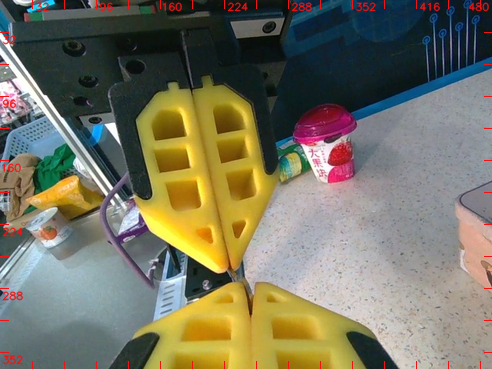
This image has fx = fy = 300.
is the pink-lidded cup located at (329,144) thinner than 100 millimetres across Yep.
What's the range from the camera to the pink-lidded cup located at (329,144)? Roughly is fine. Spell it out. Four hundred fifty-six millimetres.
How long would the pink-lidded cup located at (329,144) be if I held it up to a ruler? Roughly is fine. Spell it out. One hundred twenty-seven millimetres.
